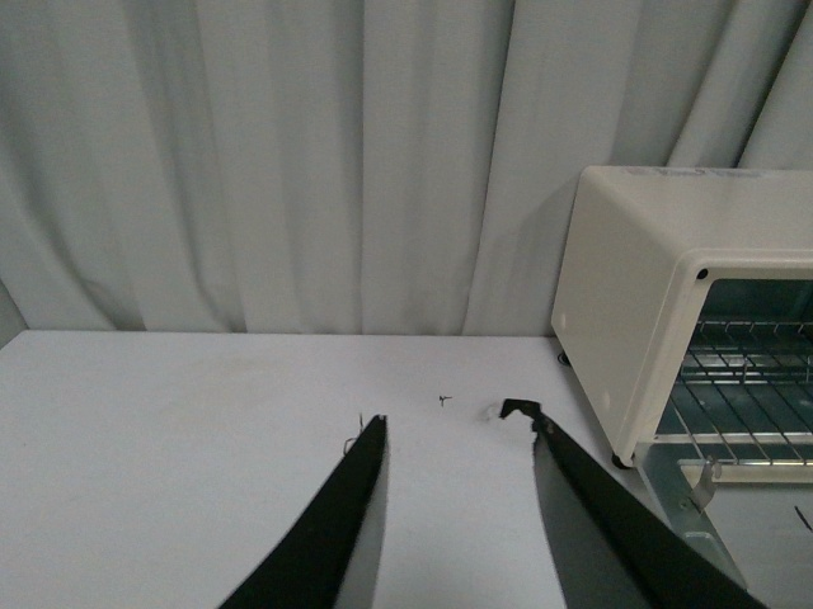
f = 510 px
<question>Forward distance along the gripper's pointing direction, fingertips to the oven @ [635, 292] in inches?</question>
<answer>9.8</answer>
<question>left/right distance from the fingertips to the oven @ [635, 292]
(Unit: inches)</question>
<answer>right: 6.3</answer>
